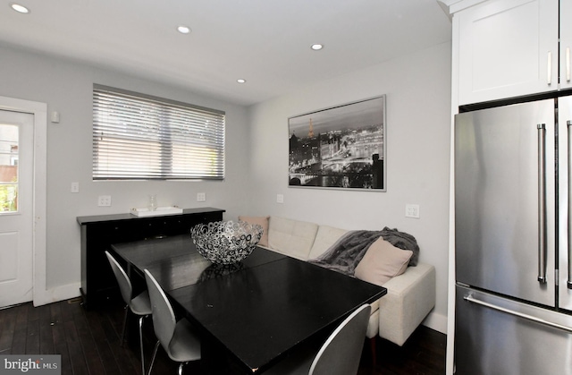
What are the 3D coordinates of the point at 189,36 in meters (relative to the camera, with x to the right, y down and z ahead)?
(-0.83, -1.30, 2.29)

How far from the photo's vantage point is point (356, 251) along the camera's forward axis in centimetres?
260

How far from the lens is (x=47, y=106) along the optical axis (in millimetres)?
2795

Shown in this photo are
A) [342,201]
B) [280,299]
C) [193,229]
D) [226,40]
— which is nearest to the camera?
[280,299]

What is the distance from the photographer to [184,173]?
3793 millimetres

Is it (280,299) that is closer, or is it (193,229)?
(280,299)

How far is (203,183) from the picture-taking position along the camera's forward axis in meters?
3.98

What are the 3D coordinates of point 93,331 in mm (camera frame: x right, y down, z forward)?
(-1685, 1259, 2328)

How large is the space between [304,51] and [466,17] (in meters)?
1.32

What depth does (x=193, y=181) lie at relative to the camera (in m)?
3.87

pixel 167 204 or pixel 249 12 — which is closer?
pixel 249 12

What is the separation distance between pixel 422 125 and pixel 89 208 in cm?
367

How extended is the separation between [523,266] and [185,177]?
3.64 meters

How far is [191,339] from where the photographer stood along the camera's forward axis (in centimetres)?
149

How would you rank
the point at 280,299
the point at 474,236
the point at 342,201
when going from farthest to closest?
the point at 342,201 → the point at 474,236 → the point at 280,299

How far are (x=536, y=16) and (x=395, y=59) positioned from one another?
130 centimetres

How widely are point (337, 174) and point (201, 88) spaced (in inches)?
85.2

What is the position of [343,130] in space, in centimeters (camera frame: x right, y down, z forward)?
(67, -66, 309)

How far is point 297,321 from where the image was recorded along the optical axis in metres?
1.11

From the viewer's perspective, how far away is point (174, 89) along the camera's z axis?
3631 mm

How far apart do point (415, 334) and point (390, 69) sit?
99.6 inches

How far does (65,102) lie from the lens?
114 inches

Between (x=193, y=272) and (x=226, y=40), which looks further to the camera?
(x=226, y=40)
